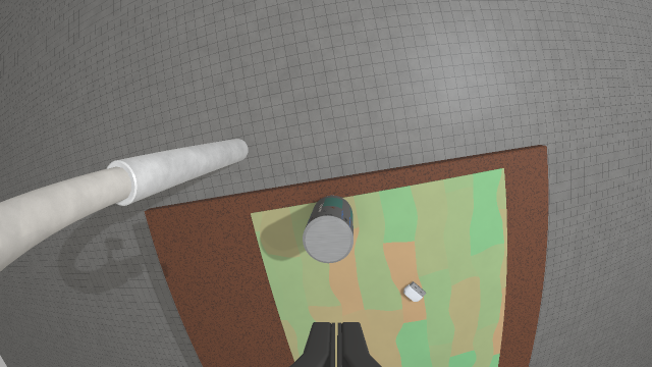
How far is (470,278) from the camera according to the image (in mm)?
521

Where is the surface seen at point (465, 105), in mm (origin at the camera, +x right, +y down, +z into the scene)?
(534, -300, 1103)

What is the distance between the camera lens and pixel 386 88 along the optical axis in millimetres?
1115

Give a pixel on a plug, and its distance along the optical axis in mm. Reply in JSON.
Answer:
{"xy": [414, 292], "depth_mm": 521}

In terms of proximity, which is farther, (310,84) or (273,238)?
(310,84)

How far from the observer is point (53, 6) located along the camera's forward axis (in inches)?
44.05

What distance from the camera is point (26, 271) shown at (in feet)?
4.87

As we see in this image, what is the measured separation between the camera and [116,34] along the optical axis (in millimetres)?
1137

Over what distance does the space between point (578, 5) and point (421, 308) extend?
1.51 meters

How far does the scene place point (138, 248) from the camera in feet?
4.36

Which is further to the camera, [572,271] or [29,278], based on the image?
[29,278]

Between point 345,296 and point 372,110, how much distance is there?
770 mm

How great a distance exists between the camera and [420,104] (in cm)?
111.7

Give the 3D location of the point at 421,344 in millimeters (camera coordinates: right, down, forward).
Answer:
(191, 322, 555)

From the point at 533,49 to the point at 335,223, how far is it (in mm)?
1225

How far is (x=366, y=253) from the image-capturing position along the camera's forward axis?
0.53 metres

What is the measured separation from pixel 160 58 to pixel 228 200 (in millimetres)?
1000

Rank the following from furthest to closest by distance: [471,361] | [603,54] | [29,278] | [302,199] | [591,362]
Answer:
[29,278], [591,362], [603,54], [471,361], [302,199]

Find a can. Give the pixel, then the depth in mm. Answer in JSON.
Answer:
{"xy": [329, 230], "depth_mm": 393}
